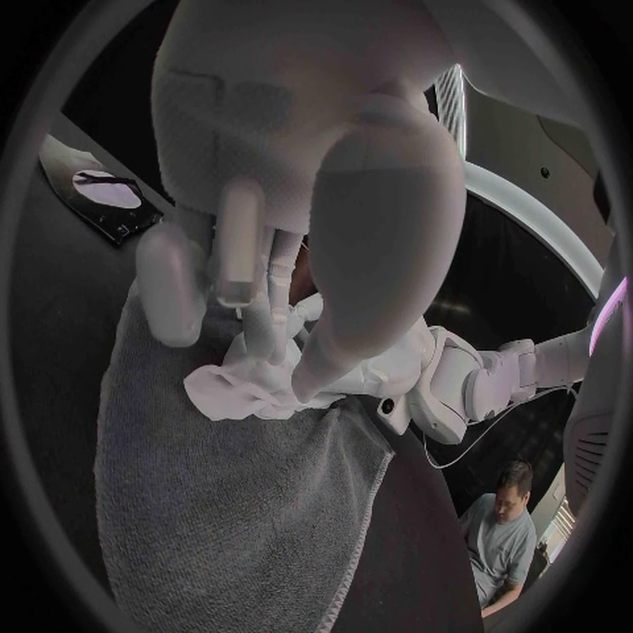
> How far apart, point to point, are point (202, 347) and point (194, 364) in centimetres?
About 1.8 centimetres.
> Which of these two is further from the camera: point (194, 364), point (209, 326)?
It would be point (209, 326).
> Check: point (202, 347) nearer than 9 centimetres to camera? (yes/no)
No.
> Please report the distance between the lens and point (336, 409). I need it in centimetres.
It's 17.8 centimetres away.
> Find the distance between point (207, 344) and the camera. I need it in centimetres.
About 12.0 centimetres from the camera.
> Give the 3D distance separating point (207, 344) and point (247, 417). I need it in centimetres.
It's about 5.4 centimetres.
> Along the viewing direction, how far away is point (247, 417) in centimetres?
I'd say 10.1 centimetres.
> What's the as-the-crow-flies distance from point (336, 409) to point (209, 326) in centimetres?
14.0 centimetres or so.
